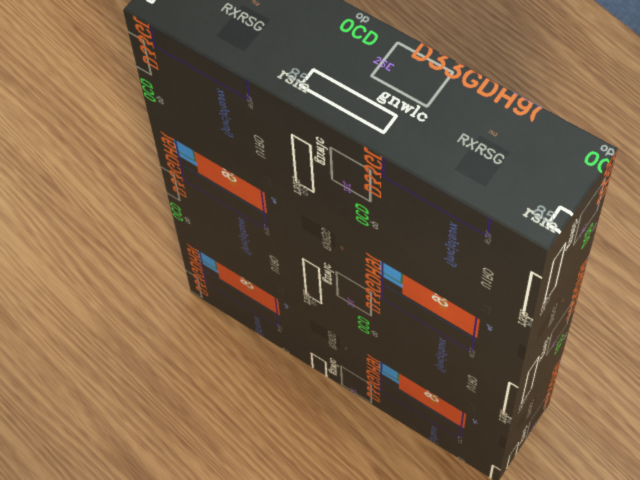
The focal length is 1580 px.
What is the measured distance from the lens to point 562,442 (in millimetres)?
842

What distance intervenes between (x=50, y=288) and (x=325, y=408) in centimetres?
17.2

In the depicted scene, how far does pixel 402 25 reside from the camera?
3.175 ft

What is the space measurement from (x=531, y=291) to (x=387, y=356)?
6.56 inches

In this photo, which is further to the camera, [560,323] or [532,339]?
[560,323]

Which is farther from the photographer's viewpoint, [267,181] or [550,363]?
[550,363]

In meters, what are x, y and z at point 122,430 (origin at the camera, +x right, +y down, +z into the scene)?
(-0.106, 0.103, 0.853)

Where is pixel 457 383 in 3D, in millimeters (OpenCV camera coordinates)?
(65, 68, 754)

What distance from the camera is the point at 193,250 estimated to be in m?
0.830

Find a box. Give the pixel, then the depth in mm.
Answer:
(374, 208), 654 mm

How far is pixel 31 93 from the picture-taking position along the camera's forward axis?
953 mm

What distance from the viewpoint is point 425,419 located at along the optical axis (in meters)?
0.822

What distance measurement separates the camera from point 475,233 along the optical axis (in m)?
0.617

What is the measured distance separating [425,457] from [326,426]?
0.056 m

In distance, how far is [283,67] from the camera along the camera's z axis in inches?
24.89

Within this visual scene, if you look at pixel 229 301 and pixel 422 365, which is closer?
pixel 422 365

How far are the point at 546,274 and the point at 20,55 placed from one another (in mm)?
459

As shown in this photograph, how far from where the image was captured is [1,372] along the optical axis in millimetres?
871
